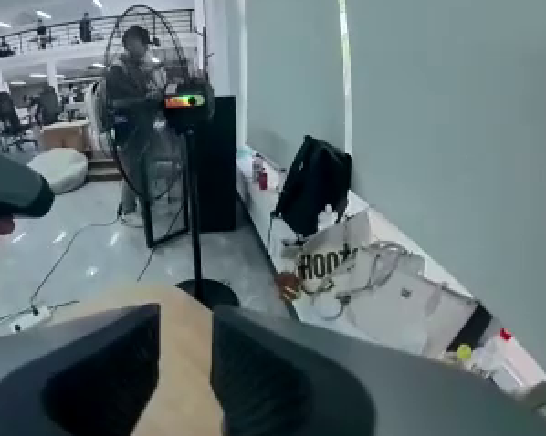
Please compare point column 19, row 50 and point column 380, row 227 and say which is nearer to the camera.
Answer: point column 380, row 227
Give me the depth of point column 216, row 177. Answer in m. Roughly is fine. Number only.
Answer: 2.1
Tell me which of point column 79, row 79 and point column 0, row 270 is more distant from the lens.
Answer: point column 79, row 79
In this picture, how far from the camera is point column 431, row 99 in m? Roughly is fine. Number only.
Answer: 0.8
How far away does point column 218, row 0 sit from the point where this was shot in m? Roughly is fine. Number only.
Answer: 2.7
